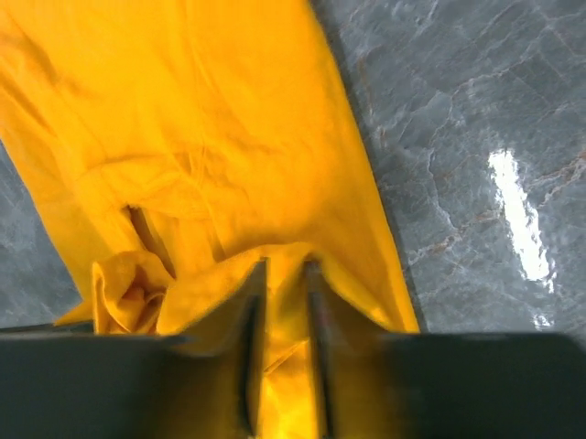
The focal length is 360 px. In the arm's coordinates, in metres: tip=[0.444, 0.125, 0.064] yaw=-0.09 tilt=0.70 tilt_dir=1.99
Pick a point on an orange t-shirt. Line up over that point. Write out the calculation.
Orange t-shirt: at (211, 120)
Spot straight below the gripper: (301, 256)
Gap right in the image: about -0.056 m
Gap up in the image: about 0.060 m
Image right, in the arm's axes = (cos(yaw), sin(yaw)) = (cos(-0.09), sin(-0.09)) = (0.996, -0.090)
Image up, in the arm's axes = (-sin(yaw), cos(yaw)) = (0.090, 0.996)
Move = gap right * image right + gap up * image up = -0.056 * (0.996, -0.090) + 0.060 * (0.090, 0.996) = (-0.050, 0.065) m
New position = tip + move = (0.444, 0.125) + (-0.050, 0.065) = (0.394, 0.190) m
Length of the move = sqrt((-0.050)^2 + 0.065^2) = 0.082 m
Lined up to begin with (within 0.02 m)? 0.082 >= 0.02, so no
